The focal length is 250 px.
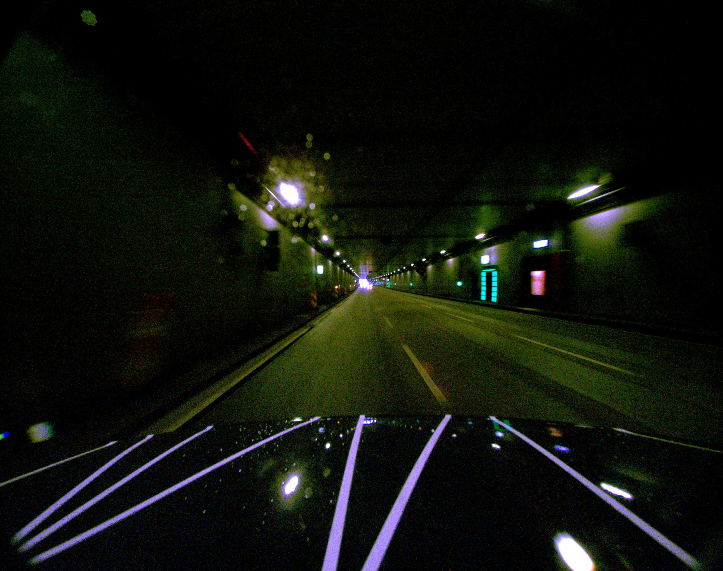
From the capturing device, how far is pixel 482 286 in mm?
19623

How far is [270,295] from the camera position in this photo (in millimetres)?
9447

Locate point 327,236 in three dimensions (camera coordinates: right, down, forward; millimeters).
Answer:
(-2489, -3578, 17626)

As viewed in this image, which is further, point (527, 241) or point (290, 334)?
point (527, 241)

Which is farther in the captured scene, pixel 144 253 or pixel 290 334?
pixel 290 334

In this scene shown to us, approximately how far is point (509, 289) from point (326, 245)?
13955mm

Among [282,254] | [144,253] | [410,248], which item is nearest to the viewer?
[144,253]

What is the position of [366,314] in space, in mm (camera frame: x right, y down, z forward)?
(207, 1508, 14704)

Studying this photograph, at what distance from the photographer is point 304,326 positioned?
34.6 feet

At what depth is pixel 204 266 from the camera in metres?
5.56

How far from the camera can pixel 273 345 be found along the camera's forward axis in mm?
7034

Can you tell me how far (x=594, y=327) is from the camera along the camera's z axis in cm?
820

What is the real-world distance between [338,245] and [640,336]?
59.6 ft

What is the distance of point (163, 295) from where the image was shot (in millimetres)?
4405

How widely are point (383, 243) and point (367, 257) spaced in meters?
11.8

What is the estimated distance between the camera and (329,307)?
18.4 meters

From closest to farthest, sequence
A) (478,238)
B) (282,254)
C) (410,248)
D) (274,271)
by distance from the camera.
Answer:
1. (274,271)
2. (282,254)
3. (478,238)
4. (410,248)

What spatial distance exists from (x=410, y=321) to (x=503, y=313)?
490cm

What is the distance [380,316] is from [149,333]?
10.2 meters

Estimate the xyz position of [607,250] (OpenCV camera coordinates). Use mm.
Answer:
(9063, -1411, 9425)

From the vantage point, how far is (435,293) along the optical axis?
104 ft

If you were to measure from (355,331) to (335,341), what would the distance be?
1666mm

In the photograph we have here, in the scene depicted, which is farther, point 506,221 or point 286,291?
point 506,221
